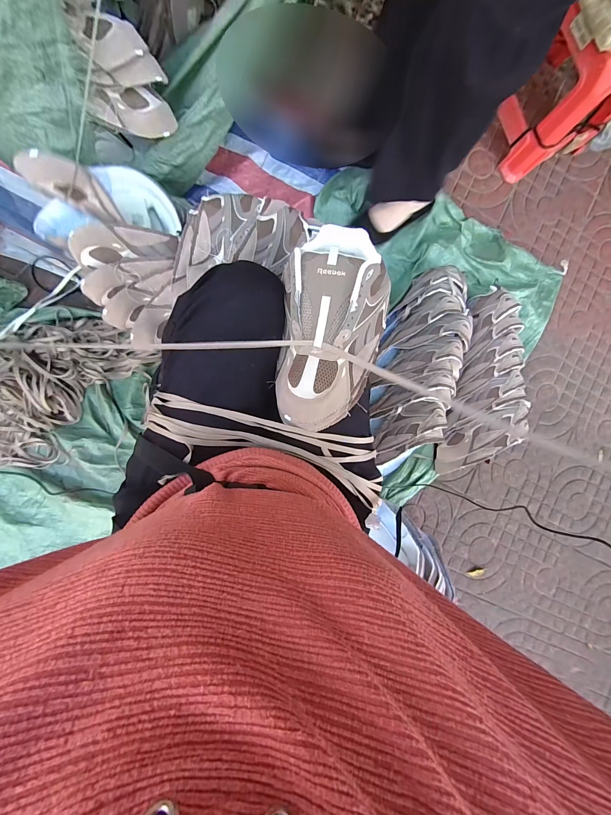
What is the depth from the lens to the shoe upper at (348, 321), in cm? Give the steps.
Edges: (334, 224), (321, 430)
True span across the view ~ 26.8 cm
Apparent span = sqrt((334 - 321)**2 + (430 - 224)**2) = 206 px
Focal length ~ 320 px
Depth = focal length * true span / apparent span = 320 * 26.8 / 206 = 41.6 cm
